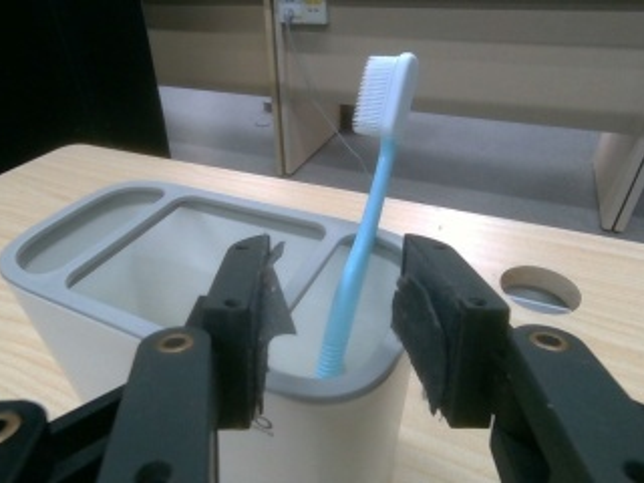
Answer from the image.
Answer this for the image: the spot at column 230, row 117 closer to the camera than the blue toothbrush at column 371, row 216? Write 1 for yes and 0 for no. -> 0
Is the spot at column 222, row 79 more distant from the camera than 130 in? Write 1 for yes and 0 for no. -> 0
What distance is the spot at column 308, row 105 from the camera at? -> Estimated at 186.9 cm.
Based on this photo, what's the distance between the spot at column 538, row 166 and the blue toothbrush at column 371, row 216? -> My estimate is 206.6 cm.
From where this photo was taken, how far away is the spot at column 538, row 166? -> That's 196.8 cm.
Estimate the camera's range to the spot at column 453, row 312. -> The depth is 7.5 cm.
